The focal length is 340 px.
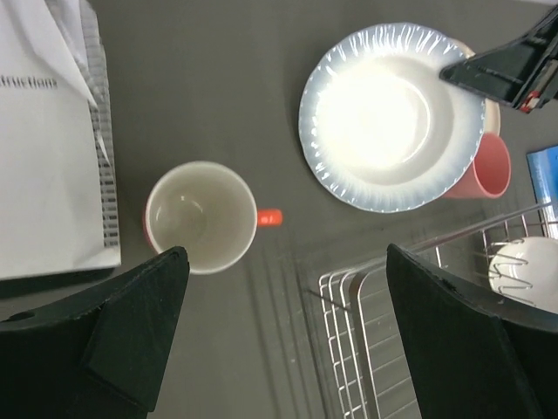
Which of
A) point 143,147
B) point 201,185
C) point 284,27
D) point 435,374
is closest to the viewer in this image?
point 435,374

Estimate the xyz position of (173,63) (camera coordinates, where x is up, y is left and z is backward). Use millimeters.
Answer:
(153, 114, -353)

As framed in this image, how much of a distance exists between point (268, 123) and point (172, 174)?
17.9 centimetres

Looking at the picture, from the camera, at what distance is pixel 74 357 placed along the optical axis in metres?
0.072

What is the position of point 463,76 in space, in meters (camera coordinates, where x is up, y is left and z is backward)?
(0.143, -0.192, -0.360)

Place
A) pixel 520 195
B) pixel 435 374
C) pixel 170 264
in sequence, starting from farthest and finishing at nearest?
pixel 520 195 → pixel 170 264 → pixel 435 374

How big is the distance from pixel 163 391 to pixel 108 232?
0.160m

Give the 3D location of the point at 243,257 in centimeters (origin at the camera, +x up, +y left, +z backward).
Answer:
(-5.2, 4.3, -36.9)

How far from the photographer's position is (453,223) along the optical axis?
52.2cm

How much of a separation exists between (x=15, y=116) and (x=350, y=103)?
328mm

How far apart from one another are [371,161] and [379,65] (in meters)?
0.108

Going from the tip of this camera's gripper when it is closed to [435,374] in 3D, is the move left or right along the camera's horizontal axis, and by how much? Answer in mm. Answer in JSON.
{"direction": "right", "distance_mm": 43}

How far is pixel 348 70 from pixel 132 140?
24.4cm

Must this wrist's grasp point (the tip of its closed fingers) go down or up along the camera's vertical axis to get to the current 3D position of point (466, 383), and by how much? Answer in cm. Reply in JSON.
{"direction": "down", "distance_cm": 2.3}

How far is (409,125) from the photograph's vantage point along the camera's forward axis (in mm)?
403

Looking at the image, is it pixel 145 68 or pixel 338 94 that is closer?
pixel 145 68

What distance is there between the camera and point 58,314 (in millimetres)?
76

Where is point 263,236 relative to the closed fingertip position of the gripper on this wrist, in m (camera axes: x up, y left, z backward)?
(-0.011, 0.023, -0.232)

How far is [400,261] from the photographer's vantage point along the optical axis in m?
0.129

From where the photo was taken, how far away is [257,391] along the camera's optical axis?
0.364 m

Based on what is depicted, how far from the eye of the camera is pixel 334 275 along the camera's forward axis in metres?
0.415

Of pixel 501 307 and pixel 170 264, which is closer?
pixel 501 307

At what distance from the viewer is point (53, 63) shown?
0.280 metres

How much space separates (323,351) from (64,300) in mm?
362

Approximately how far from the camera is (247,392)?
1.177 feet

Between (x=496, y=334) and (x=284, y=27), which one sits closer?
(x=496, y=334)

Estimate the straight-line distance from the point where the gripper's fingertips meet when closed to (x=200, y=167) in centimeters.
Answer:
13.5
